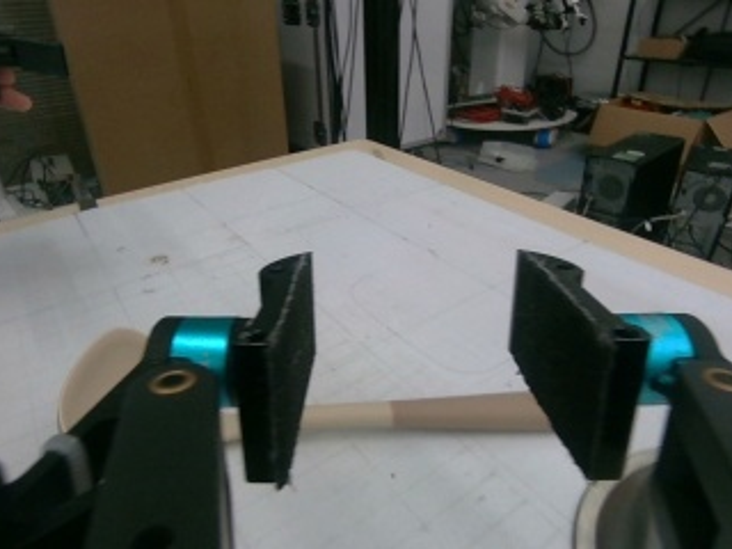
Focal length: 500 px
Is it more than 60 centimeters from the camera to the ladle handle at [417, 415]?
Nope.

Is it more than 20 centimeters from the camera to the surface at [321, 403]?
Yep.

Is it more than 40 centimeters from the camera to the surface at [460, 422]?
Nope.

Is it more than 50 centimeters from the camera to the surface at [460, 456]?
Nope.

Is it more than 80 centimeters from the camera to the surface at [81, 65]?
Yep.

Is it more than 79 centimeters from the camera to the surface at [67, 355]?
Nope.

